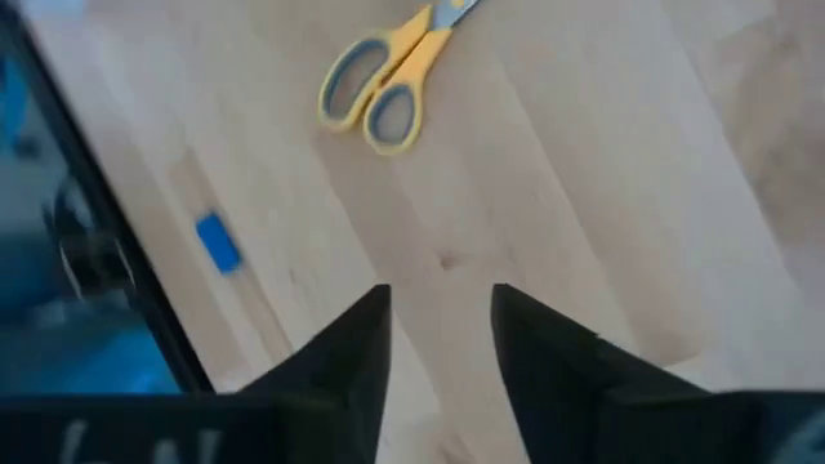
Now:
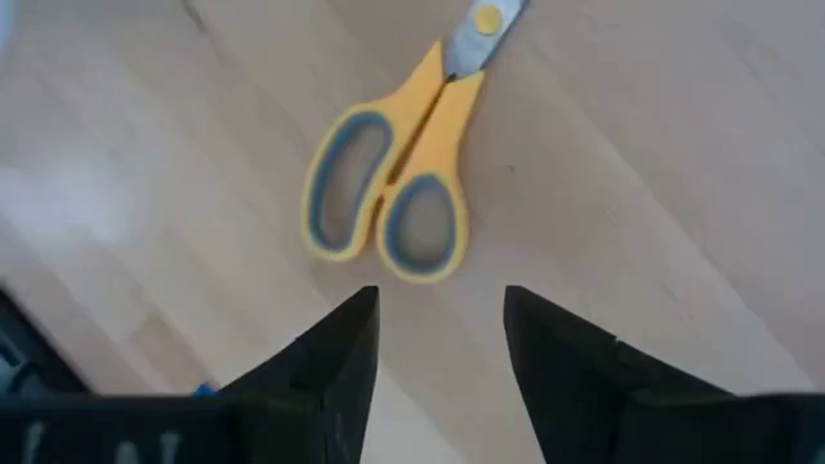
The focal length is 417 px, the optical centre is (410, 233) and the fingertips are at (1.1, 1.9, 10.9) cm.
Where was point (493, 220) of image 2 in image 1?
[438, 119]
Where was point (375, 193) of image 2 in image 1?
[369, 90]
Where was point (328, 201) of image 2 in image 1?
[339, 88]
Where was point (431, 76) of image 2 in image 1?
[420, 25]
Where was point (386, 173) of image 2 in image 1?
[379, 78]
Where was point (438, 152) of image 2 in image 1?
[415, 70]
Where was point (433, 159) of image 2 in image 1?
[411, 74]
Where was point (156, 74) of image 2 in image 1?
out of view
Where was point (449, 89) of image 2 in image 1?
[427, 36]
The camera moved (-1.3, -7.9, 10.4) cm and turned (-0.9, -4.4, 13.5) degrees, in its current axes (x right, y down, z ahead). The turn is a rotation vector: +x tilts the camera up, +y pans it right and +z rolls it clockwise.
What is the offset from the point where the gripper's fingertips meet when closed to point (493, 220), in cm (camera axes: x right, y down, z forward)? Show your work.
Same point in image 1: (438, 119)
Lens distortion: small
With the camera's turn undone = (438, 119) rotated by (0.9, 4.4, -13.5) degrees = (442, 104)
Disparity in y = 104 − 220 = -116 px
Pixels from centre = 104 − 233 = -129 px
Depth = (focal length × move down − pixels from centre × move ahead) ÷ disparity = (417 × (-7.9) − (-129) × 10.4) ÷ (-116) = (-3294.3 − (-1341.6)) ÷ (-116) = -1952.7 ÷ (-116) = 16.8 cm
Right of the camera = (x − centre x) × depth ÷ focal length = (493 − 410) × 16.8 ÷ 417 = 3.3 cm
Down from the camera = (y − centre y) × depth ÷ focal length = (220 − 233) × 16.8 ÷ 417 = -0.5 cm
Offset = (right, down, depth) − fingertips = (3.3, -0.5, 16.8) − (1.1, 1.9, 10.9) = (2.2, -2.4, 5.9) cm
Between the fingers? no
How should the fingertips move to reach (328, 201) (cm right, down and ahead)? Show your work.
Same point in image 1: (339, 88)
Lens distortion: small
With the camera's turn undone = (339, 88) rotated by (0.9, 4.4, -13.5) degrees = (339, 99)
Disparity in y = 99 − 201 = -102 px
Pixels from centre = 99 − 233 = -134 px
Depth = (focal length × move down − pixels from centre × move ahead) ÷ disparity = (417 × (-7.9) − (-134) × 10.4) ÷ (-102) = (-3294.3 − (-1393.6)) ÷ (-102) = -1900.7 ÷ (-102) = 18.6 cm
Right of the camera = (x − centre x) × depth ÷ focal length = (328 − 410) × 18.6 ÷ 417 = -3.7 cm
Down from the camera = (y − centre y) × depth ÷ focal length = (201 − 233) × 18.6 ÷ 417 = -1.4 cm
Offset = (right, down, depth) − fingertips = (-3.7, -1.4, 18.6) − (1.1, 1.9, 10.9) = (-4.8, -3.3, 7.7) cm
Between the fingers? no
